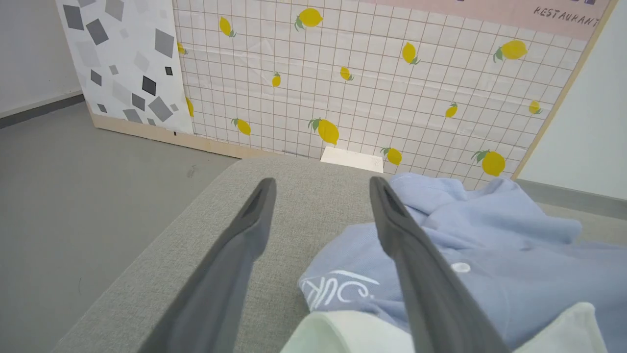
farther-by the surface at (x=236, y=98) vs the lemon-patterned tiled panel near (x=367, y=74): 12.9 cm.
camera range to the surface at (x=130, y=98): 94.3 cm.
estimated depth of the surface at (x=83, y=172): 82.4 cm.
